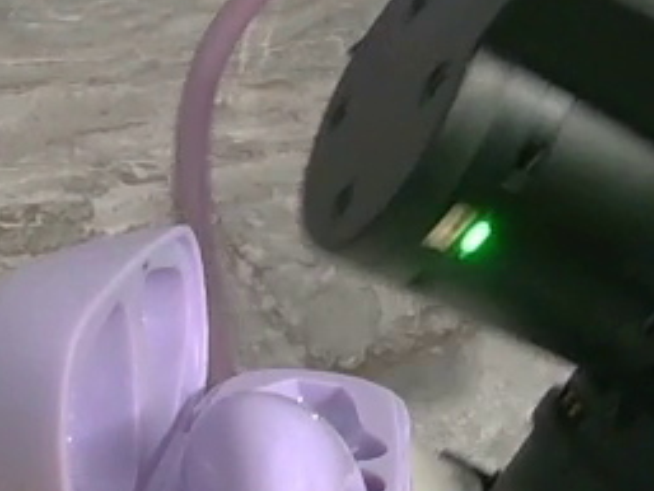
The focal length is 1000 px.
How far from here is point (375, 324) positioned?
0.504 meters

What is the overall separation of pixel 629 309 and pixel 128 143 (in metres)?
0.430

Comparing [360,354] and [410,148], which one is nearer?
[410,148]

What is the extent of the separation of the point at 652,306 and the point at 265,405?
0.111 meters

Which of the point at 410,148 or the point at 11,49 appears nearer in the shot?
the point at 410,148

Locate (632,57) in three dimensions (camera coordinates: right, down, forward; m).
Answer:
(0.045, -0.028, 0.149)

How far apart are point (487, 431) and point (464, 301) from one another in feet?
1.027

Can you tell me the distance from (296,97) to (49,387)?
0.587 metres

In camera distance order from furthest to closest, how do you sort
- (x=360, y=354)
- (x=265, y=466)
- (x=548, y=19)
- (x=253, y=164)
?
(x=253, y=164)
(x=360, y=354)
(x=548, y=19)
(x=265, y=466)

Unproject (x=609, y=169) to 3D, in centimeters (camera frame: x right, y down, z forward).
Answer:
(4.3, -1.2, 15.8)

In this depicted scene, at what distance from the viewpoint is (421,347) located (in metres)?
0.500

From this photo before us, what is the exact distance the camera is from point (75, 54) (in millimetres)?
616

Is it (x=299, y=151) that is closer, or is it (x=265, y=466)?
(x=265, y=466)

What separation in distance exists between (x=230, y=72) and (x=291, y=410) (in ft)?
1.933

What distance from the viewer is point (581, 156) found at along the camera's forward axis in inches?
6.15

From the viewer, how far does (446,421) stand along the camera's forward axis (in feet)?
1.532

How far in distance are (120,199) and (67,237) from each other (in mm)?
43

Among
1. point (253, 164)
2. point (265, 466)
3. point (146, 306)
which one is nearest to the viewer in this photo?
point (265, 466)

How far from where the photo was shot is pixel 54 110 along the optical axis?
1.856 feet

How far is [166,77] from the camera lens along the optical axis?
62.3 cm

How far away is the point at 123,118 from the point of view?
1.900 ft

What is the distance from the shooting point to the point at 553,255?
162 millimetres

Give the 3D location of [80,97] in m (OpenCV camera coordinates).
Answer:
(-0.147, -0.088, 0.582)
